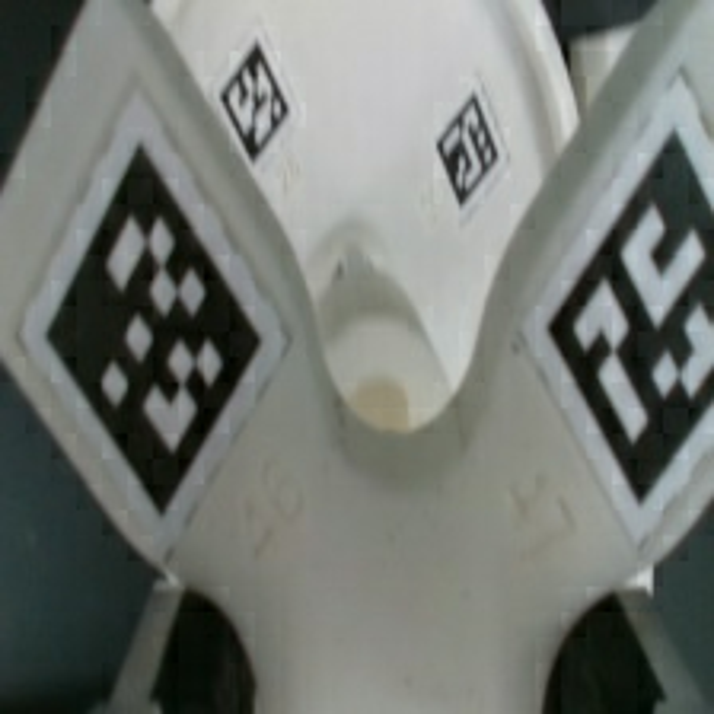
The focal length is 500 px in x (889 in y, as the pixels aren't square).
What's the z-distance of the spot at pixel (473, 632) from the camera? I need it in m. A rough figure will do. 0.07 meters
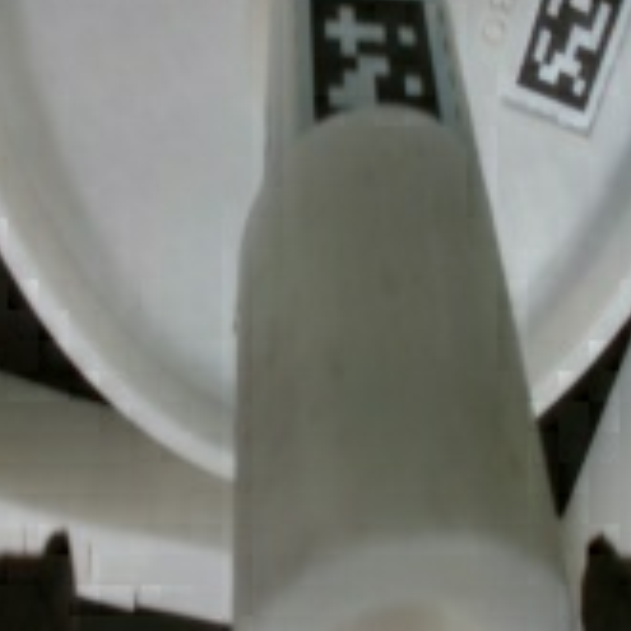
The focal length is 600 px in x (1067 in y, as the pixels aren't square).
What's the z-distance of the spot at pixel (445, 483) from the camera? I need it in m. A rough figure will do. 0.07 meters
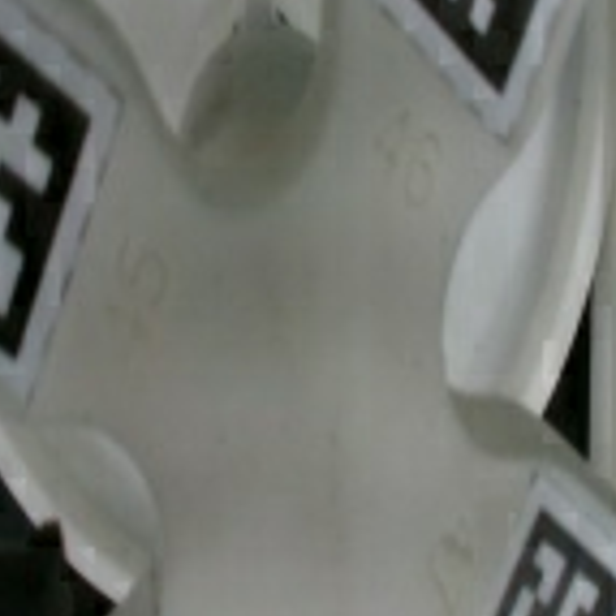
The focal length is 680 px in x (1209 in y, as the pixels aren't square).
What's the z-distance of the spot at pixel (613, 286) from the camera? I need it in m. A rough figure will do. 0.21 meters
